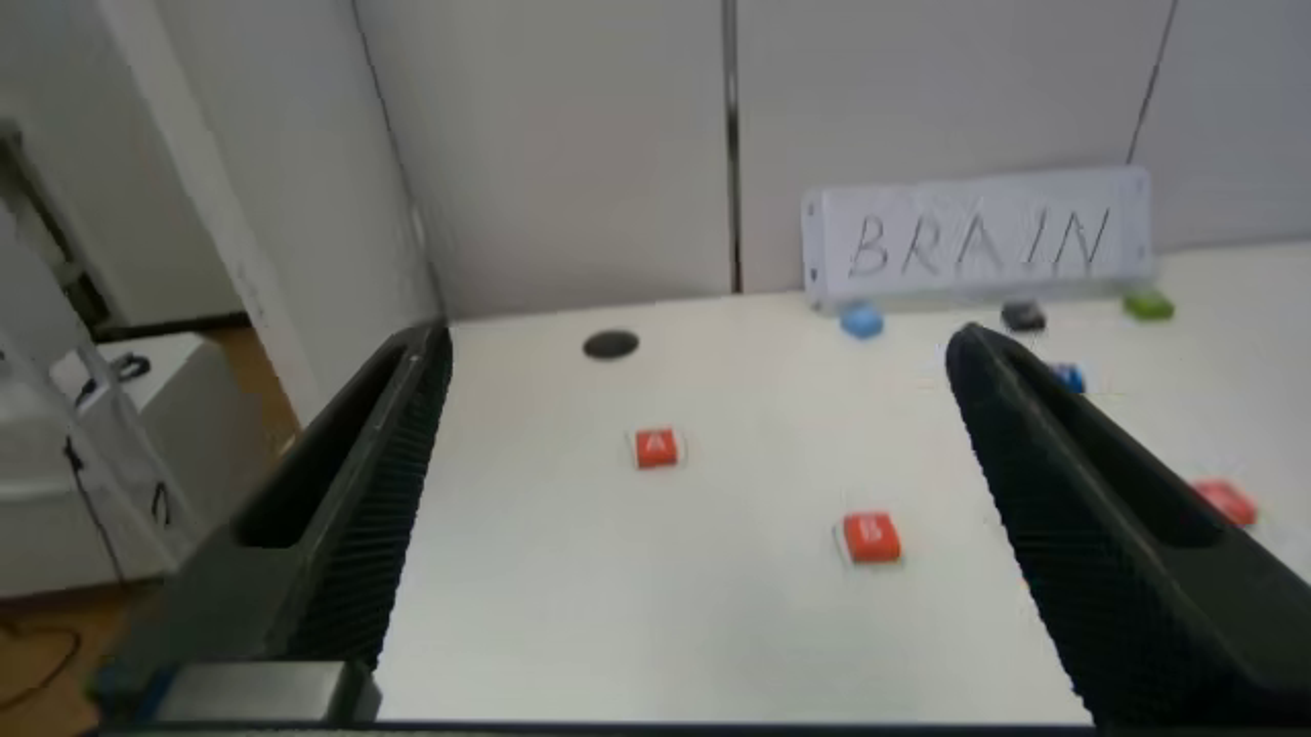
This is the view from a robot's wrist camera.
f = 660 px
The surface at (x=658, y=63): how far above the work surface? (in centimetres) Relative to the work surface, the height of the surface at (x=658, y=63) is 24.6 centimetres.
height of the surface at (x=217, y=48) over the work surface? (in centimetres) Measured up from the work surface, the surface at (x=217, y=48) is at 32.0 centimetres.
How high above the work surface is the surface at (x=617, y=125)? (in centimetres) Relative to the work surface, the height of the surface at (x=617, y=125) is 19.4 centimetres.
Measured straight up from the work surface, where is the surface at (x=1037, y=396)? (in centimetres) The surface at (x=1037, y=396) is 29.2 centimetres above the work surface.
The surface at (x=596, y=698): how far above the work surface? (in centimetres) Measured up from the work surface, the surface at (x=596, y=698) is at 0.0 centimetres.
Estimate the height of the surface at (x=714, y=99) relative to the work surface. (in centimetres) Measured up from the work surface, the surface at (x=714, y=99) is at 21.0 centimetres.
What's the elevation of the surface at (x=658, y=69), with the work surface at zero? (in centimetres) Relative to the work surface, the height of the surface at (x=658, y=69) is 24.2 centimetres.
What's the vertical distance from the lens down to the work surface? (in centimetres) The lens's height over the work surface is 35.8 centimetres.
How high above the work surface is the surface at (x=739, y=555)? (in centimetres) Relative to the work surface, the height of the surface at (x=739, y=555) is 0.0 centimetres.
